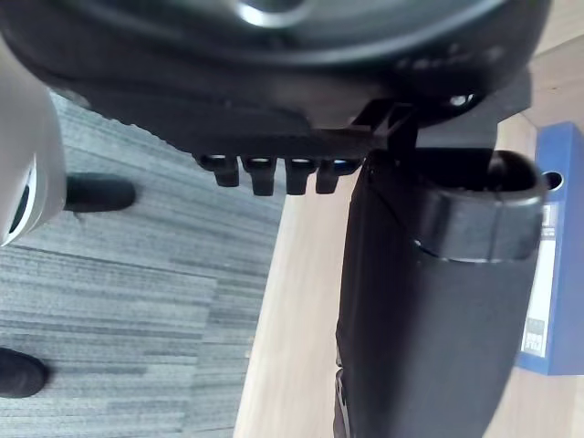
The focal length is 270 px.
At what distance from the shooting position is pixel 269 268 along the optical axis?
669mm

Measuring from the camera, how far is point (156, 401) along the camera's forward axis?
54.8 cm

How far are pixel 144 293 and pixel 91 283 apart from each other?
0.288 feet

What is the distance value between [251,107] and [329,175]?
8.7cm

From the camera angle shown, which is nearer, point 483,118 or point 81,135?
point 483,118

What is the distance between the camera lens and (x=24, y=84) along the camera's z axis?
0.649 ft

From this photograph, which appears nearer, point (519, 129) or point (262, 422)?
point (519, 129)

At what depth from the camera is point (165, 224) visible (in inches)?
21.99

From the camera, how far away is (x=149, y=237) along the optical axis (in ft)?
1.78

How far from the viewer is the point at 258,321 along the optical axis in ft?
2.15

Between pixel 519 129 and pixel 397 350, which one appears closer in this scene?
pixel 397 350

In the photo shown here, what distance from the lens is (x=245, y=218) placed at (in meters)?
0.64

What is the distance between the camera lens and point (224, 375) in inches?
24.23

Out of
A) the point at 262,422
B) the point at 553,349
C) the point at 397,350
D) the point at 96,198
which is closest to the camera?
the point at 397,350

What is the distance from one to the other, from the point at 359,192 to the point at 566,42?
326 mm

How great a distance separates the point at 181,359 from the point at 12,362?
0.26 m

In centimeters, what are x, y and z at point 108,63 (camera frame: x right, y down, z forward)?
(-2.9, -2.5, 4.0)

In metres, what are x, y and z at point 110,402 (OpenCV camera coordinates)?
(-0.361, 0.318, 0.511)

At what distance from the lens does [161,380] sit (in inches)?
21.75

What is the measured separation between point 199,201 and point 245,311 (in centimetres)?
27.3

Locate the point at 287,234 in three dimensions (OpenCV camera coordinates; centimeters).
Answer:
(-3.8, 0.2, 65.5)

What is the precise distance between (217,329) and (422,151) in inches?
25.18

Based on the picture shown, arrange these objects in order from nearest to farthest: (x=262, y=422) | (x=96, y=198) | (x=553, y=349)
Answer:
(x=553, y=349), (x=96, y=198), (x=262, y=422)
